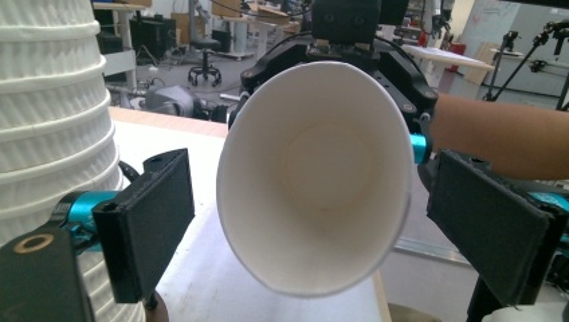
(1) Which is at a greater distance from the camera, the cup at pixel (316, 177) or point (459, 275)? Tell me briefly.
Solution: Point (459, 275) is farther.
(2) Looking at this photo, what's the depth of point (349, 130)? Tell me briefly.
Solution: I'd estimate 0.141 m.
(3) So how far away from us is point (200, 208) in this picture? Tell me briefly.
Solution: The camera is 0.344 m from point (200, 208).
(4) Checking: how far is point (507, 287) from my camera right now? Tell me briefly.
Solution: It's about 0.069 m away.
